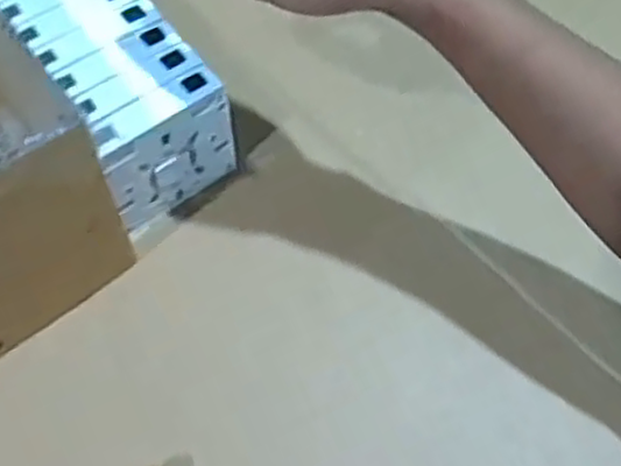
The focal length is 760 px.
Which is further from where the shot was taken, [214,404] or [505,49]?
[214,404]

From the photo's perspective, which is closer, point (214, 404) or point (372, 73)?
point (214, 404)

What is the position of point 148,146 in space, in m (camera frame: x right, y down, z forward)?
(-0.091, -0.049, 0.436)

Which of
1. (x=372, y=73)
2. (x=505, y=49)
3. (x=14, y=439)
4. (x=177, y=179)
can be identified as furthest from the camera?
(x=372, y=73)

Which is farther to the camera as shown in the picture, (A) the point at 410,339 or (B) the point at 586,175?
(A) the point at 410,339

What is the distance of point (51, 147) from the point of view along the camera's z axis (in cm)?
34.5

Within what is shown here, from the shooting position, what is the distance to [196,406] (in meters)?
0.464

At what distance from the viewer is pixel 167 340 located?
0.470m

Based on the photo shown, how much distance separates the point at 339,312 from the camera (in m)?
0.477

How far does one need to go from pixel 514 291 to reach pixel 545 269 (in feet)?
0.081

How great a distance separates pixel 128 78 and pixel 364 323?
201 millimetres

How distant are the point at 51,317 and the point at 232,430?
12.5cm

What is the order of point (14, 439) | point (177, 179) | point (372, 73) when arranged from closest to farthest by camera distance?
point (14, 439), point (177, 179), point (372, 73)

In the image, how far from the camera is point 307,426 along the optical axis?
468 millimetres

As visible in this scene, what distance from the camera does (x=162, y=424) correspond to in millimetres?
456

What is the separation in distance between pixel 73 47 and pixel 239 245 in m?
0.152

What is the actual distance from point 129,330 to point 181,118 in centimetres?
13.2

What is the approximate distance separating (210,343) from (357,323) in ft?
0.300

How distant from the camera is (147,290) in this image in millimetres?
474

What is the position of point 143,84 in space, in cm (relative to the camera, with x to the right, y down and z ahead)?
(-9.4, -8.4, 43.8)

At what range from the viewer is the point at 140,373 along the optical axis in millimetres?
462

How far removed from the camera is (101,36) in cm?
45.4

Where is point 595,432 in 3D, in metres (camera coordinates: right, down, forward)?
(0.164, 0.115, 0.431)
